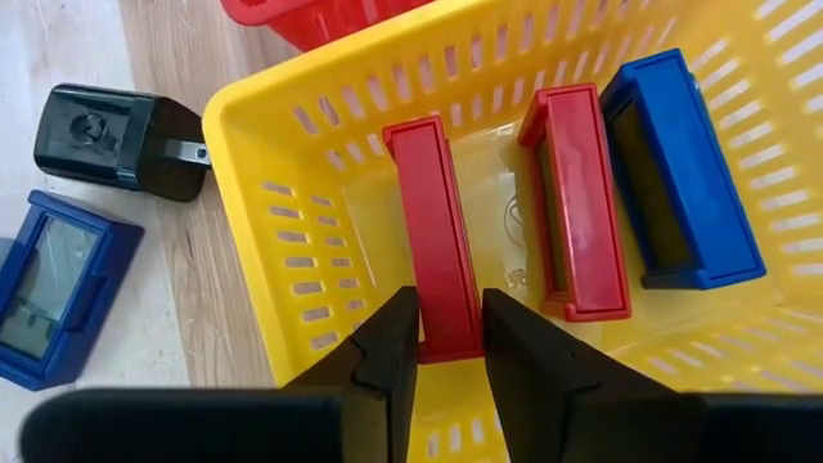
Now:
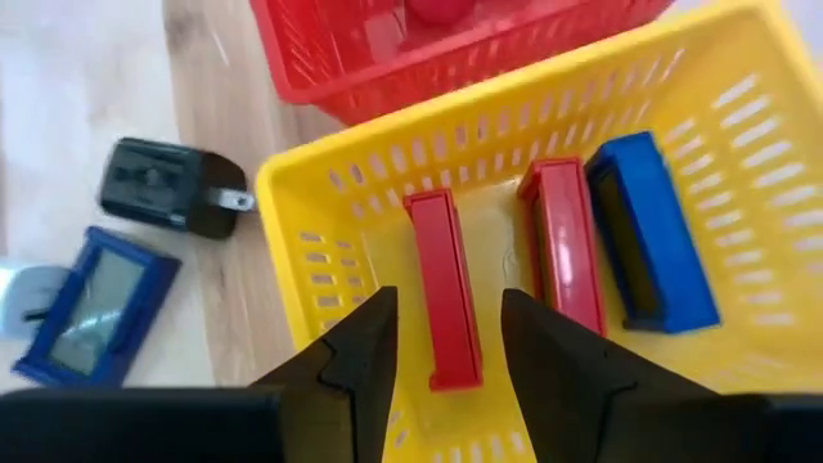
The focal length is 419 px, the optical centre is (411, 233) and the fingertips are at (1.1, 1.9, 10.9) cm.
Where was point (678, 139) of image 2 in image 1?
[706, 65]
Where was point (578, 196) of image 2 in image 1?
[592, 132]
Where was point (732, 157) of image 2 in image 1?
[776, 78]
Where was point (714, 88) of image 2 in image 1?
out of view
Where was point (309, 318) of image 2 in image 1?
[274, 280]
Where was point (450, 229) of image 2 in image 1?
[441, 167]
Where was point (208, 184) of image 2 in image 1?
[164, 136]
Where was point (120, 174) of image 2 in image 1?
[55, 126]
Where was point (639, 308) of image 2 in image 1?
[662, 261]
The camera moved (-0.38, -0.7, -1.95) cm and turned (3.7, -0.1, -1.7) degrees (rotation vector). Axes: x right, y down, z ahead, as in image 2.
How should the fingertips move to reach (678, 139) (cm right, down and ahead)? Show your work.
Match in image 1: (706, 65)
Lens distortion: small
With the camera's turn undone = (706, 65) rotated by (-3.7, 0.1, 1.7) degrees = (705, 104)
Parallax in y = 104 - 139 = -35 px
Pixels from centre = 104 - 233 = -129 px
Depth = (focal length * move down - pixels from centre * move ahead) / parallax = (419 * (-0.7) - (-129) * (-1.95)) / (-35) = (-293.3 - 251.55) / (-35) = -544.85 / (-35) = 15.6 cm
Right of the camera = (x - centre x) * depth / focal length = (678 - 411) * 15.6 / 419 = 9.9 cm
Down from the camera = (y - centre y) * depth / focal length = (139 - 233) * 15.6 / 419 = -3.5 cm
Offset = (right, down, depth) - fingertips = (9.9, -3.5, 15.6) - (1.1, 1.9, 10.9) = (8.8, -5.4, 4.7) cm
Is that point where the fingertips would close? no
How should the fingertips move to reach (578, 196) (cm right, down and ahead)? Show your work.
Match in image 1: (592, 132)
Lens distortion: small
With the camera's turn undone = (592, 132) rotated by (-3.7, 0.1, 1.7) degrees = (593, 165)
Parallax in y = 165 - 196 = -31 px
Pixels from centre = 165 - 233 = -68 px
Depth = (focal length * move down - pixels from centre * move ahead) / parallax = (419 * (-0.7) - (-68) * (-1.95)) / (-31) = (-293.3 - 132.6) / (-31) = -425.9 / (-31) = 13.7 cm
Right of the camera = (x - centre x) * depth / focal length = (578 - 411) * 13.7 / 419 = 5.5 cm
Down from the camera = (y - centre y) * depth / focal length = (196 - 233) * 13.7 / 419 = -1.2 cm
Offset = (right, down, depth) - fingertips = (5.5, -1.2, 13.7) - (1.1, 1.9, 10.9) = (4.4, -3.1, 2.8) cm
Is that point where the fingertips would close? no
